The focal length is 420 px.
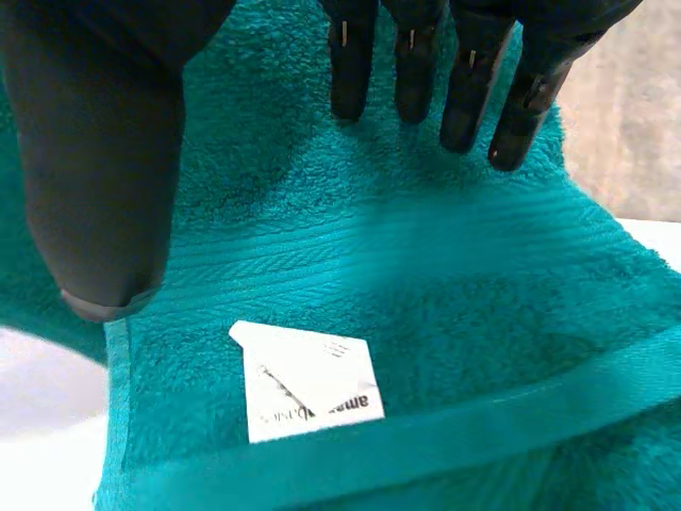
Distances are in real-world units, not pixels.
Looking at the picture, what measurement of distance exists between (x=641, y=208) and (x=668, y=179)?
0.144ft

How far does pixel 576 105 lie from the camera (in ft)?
1.806

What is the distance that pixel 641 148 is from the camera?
0.518 metres

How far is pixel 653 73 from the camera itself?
19.45 inches

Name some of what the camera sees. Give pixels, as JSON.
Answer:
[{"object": "white label", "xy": [310, 378]}]

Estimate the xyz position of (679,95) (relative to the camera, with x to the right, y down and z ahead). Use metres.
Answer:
(0.400, -0.183, 0.485)

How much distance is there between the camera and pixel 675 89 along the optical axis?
19.15 inches

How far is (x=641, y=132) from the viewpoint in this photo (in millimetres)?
514

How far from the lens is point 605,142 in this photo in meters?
0.539

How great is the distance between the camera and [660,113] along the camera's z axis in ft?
1.638

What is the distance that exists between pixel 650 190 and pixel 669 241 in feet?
0.455

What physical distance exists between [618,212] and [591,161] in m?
0.077

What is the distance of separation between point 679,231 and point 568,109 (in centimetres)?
20.6

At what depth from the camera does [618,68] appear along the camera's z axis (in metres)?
0.513

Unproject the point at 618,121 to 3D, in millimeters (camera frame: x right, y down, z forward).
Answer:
(357, -165, 526)
